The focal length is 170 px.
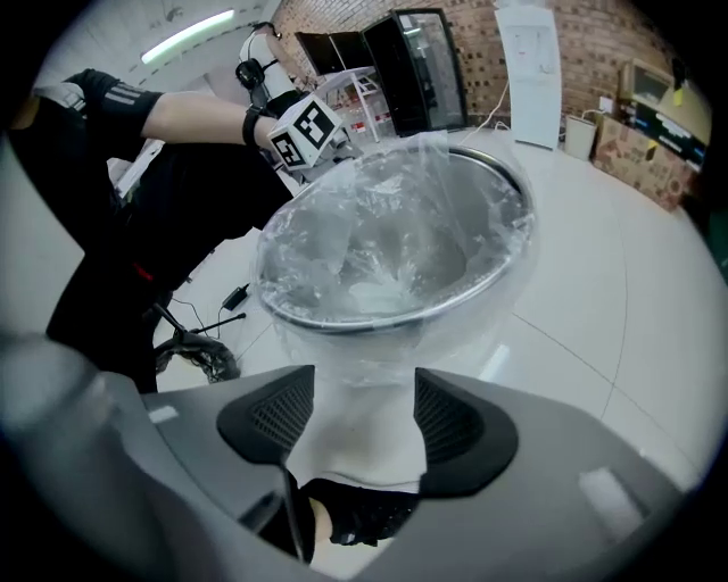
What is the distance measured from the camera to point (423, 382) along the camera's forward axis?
9.3 cm

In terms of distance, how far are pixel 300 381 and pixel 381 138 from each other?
2088 millimetres

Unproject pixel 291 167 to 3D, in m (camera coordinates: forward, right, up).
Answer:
(0.226, -0.115, 0.184)

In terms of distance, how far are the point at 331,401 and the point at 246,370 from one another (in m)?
0.34

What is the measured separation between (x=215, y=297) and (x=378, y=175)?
1.07 metres

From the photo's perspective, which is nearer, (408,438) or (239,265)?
(408,438)

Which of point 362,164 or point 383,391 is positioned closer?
point 362,164

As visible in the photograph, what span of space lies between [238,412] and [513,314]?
1.430ft

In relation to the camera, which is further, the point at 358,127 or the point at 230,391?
the point at 358,127

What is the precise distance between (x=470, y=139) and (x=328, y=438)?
1654mm

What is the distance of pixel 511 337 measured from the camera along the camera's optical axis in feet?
0.89

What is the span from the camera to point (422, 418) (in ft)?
0.30

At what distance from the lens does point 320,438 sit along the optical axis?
29.0 centimetres

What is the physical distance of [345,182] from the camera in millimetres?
212

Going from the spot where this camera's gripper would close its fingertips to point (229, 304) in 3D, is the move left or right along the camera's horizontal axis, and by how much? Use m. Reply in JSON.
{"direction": "left", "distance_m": 0.596}

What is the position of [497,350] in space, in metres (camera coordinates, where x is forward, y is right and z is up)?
(0.270, 0.256, -0.127)

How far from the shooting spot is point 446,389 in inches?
2.94

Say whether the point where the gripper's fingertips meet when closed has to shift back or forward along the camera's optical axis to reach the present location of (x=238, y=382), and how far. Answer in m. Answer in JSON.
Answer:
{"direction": "back", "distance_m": 0.036}

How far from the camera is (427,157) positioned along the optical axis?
0.17 metres

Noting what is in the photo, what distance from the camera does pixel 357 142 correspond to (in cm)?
150.7

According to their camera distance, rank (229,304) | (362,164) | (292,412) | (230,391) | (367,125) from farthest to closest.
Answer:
(367,125) → (229,304) → (362,164) → (292,412) → (230,391)

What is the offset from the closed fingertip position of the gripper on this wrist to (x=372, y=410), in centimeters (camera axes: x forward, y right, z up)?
(19.0, 2.2, -19.9)

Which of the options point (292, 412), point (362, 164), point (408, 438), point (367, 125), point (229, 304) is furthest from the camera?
point (367, 125)

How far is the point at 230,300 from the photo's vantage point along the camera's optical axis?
0.64m

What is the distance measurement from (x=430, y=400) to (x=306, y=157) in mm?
284

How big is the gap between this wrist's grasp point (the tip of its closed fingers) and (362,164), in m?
0.24

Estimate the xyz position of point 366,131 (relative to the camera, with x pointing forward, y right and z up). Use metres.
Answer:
(1.370, 0.018, 1.536)
